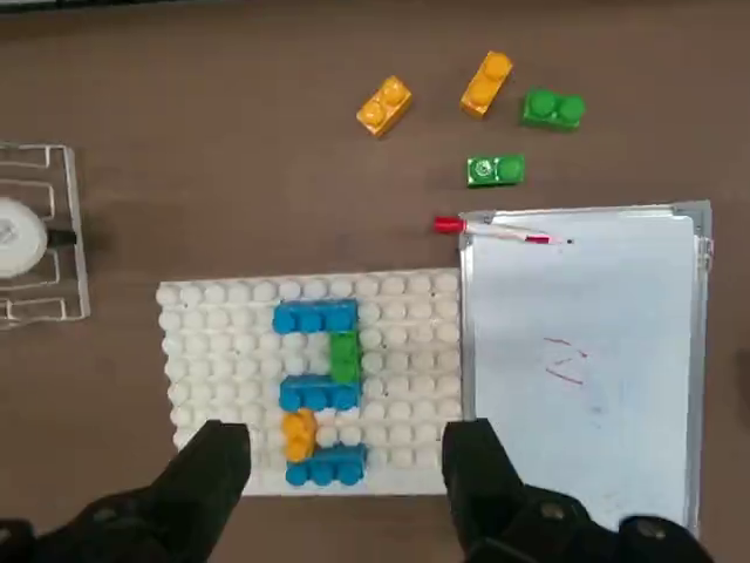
With the camera turning leftward, would whatever is at the centre of the current view leave the shot later or earlier than the square white studded baseplate?
earlier
Where would you grab the smooth silver-framed whiteboard at column 584, row 334, its left or right side, to pull it out toward the nearest side edge of the image?
right
Does the square white studded baseplate fall inside the left half of the frame?
yes
To move the smooth silver-framed whiteboard at column 584, row 334 closer to the middle of the picture, which way would it have to go, right or left?
left
